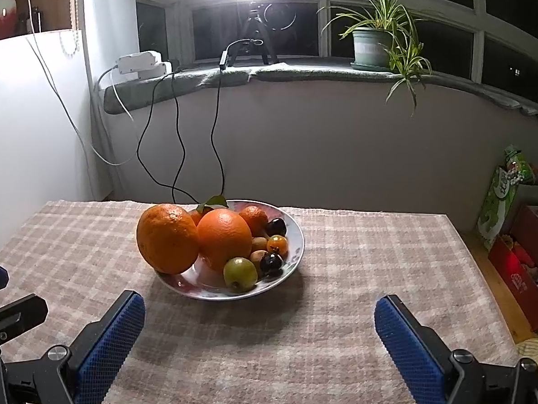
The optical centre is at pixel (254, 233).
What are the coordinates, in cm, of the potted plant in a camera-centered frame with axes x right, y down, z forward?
(27.1, -41.7, 54.4)
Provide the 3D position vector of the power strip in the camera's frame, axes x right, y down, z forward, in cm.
(-30.2, -39.6, 60.6)
